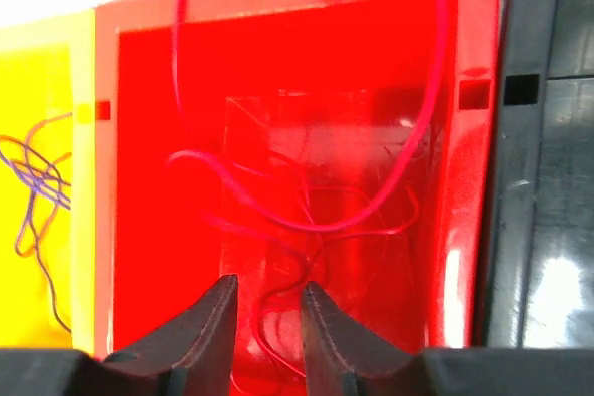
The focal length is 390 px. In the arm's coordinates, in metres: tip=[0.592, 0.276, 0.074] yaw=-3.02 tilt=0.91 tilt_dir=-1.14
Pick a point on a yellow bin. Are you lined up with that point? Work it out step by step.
Yellow bin: at (25, 75)
Spot straight below the gripper: (301, 275)
Error right in the image ~ -0.103 m
Error up in the image ~ 0.086 m
Image right, in the arm's axes = (cos(yaw), sin(yaw)) = (cos(-3.02), sin(-3.02)) = (-0.993, -0.121)
Image up, in the arm's axes = (-sin(yaw), cos(yaw)) = (0.121, -0.993)
Move = error right * image right + error up * image up = -0.103 * (-0.993, -0.121) + 0.086 * (0.121, -0.993) = (0.113, -0.073) m
New position = tip + move = (0.592, 0.276) + (0.113, -0.073) = (0.705, 0.203) m
Length of the move = sqrt(0.113**2 + (-0.073)**2) = 0.135 m
Lined up (within 0.02 m)? 0.135 >= 0.02, so no
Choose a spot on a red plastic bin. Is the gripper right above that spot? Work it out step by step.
Red plastic bin: at (315, 82)
Spot straight below the gripper: (301, 275)
Error right in the image ~ 0.012 m
Error up in the image ~ 0.083 m
Image right, in the arm's axes = (cos(yaw), sin(yaw)) = (cos(-3.02), sin(-3.02)) = (-0.993, -0.121)
Image up, in the arm's axes = (-sin(yaw), cos(yaw)) = (0.121, -0.993)
Move = error right * image right + error up * image up = 0.012 * (-0.993, -0.121) + 0.083 * (0.121, -0.993) = (-0.002, -0.084) m
New position = tip + move = (0.592, 0.276) + (-0.002, -0.084) = (0.590, 0.192) m
Length of the move = sqrt((-0.002)**2 + (-0.084)**2) = 0.084 m
Lined up (within 0.02 m)? 0.084 >= 0.02, so no
